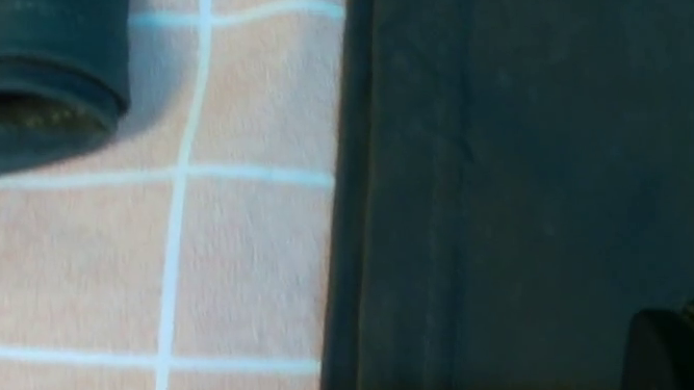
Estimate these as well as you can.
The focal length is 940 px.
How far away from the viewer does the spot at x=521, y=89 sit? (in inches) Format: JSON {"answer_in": 7.9}
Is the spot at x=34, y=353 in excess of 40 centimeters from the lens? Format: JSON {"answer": false}
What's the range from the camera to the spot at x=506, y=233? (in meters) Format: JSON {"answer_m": 0.194}
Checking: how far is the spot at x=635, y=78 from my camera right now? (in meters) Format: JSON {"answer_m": 0.200}
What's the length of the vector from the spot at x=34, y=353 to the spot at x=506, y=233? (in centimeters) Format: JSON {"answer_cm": 10.0}
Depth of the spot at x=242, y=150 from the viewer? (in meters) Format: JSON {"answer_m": 0.202}
